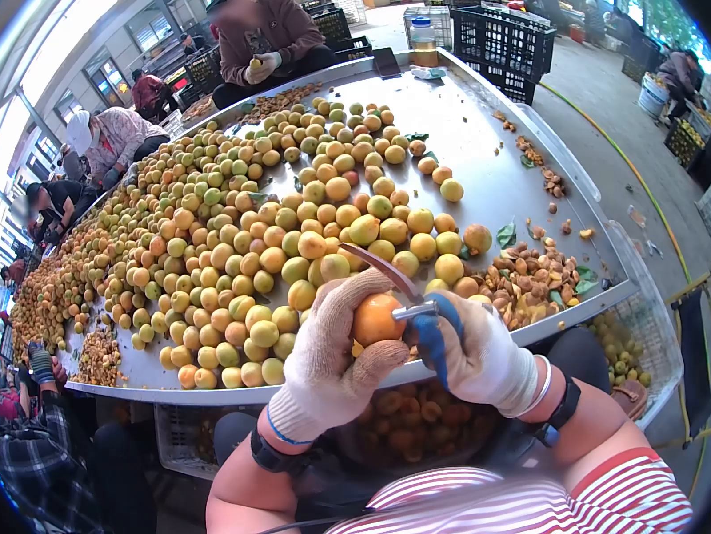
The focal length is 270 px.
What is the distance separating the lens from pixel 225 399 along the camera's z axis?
0.359m

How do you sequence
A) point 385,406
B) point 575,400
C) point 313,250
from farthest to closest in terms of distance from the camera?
1. point 385,406
2. point 313,250
3. point 575,400

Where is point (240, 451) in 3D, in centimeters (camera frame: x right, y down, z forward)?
(-12.9, 20.6, 23.2)

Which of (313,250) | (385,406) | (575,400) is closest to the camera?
(575,400)

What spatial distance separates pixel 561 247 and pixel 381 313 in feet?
1.365

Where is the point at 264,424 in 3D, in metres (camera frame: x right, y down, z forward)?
(-0.087, 0.149, 0.218)

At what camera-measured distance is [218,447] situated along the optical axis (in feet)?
0.979

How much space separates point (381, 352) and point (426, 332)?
0.109 feet

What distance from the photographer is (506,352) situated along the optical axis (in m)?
0.181

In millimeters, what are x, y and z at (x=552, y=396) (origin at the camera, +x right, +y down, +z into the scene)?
(178, 117, 177)

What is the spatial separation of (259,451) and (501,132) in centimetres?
78.0

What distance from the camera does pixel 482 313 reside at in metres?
0.184

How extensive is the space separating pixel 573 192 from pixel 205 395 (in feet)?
2.534

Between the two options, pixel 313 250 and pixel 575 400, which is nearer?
pixel 575 400

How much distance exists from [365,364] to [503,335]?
110mm

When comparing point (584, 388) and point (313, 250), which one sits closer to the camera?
point (584, 388)

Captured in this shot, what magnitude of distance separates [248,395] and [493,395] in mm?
336

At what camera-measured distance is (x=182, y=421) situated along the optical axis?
60.6 centimetres

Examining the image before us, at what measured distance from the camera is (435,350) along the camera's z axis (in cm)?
18.0

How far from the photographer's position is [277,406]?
0.216m

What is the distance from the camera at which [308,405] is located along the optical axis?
191 millimetres

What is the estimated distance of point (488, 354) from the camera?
173 millimetres
